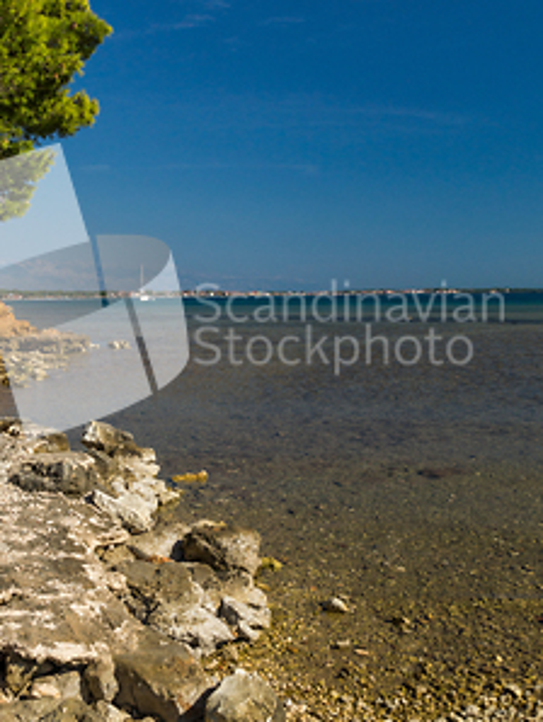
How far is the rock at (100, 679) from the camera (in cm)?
375.5
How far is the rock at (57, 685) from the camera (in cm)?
367.4
